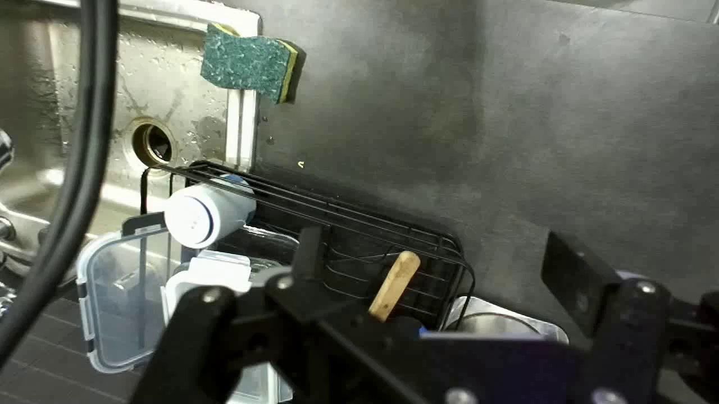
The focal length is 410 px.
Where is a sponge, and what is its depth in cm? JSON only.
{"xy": [247, 63], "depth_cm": 50.4}
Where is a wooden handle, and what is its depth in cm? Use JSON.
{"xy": [395, 285], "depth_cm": 50.4}
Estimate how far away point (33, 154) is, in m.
0.799
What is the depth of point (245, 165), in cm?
58.1
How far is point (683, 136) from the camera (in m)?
0.442
